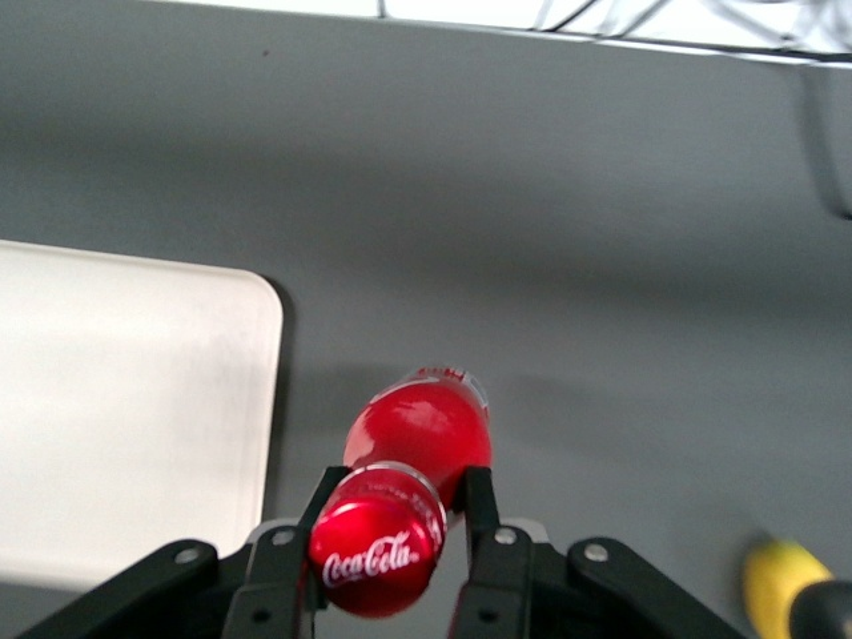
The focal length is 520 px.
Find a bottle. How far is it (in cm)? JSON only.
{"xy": [412, 446], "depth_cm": 14.5}
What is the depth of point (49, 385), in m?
0.415
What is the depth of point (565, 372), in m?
0.418
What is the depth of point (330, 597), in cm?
10.7
